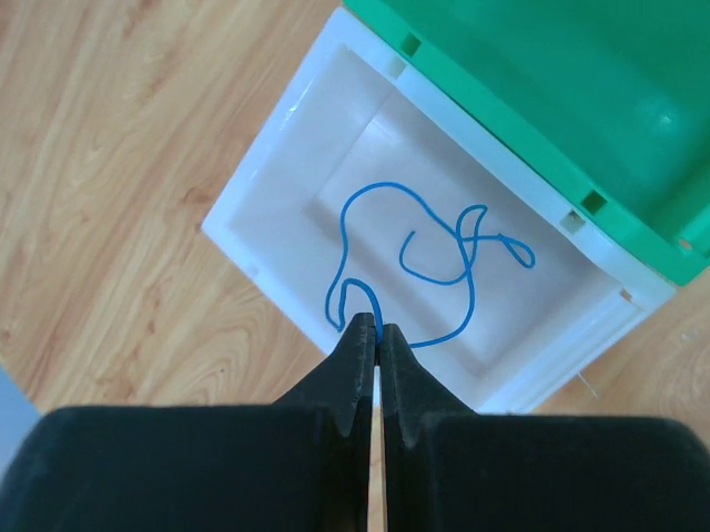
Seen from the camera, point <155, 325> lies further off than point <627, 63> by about 6.3 in.
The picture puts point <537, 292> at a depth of 9.9 in.
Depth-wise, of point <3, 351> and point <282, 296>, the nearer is point <282, 296>.
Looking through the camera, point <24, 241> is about 16.4 in away.
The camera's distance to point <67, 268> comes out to 15.9 in.
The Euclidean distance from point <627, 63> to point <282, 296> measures 7.6 in.
